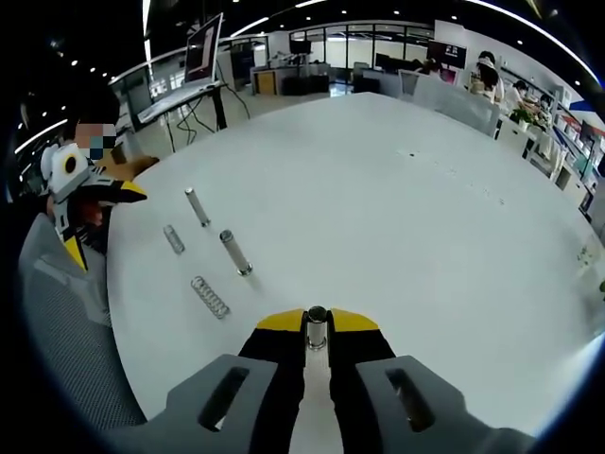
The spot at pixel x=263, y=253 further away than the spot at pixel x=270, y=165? no
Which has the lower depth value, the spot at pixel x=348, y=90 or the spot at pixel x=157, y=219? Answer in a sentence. Measured from the camera, the closer of the spot at pixel x=348, y=90 and the spot at pixel x=157, y=219 is the spot at pixel x=157, y=219.
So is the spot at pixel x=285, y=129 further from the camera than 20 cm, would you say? yes
